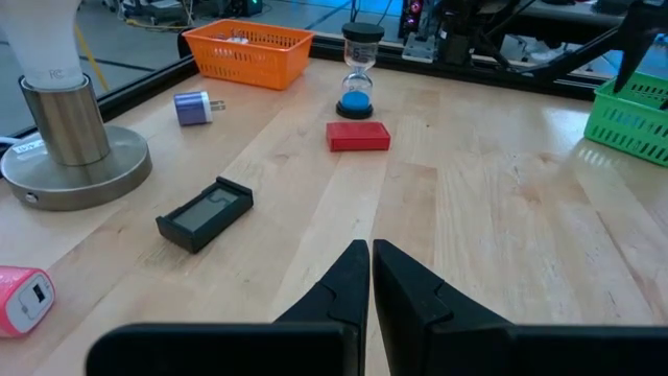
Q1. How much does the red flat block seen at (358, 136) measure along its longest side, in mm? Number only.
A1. 64

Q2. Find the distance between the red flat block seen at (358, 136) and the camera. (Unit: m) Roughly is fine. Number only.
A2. 0.34

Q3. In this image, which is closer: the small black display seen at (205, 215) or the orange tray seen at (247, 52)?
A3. small black display

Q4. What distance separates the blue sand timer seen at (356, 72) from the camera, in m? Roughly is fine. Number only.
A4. 0.39

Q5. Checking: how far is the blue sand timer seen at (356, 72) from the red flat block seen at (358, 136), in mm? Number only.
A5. 95

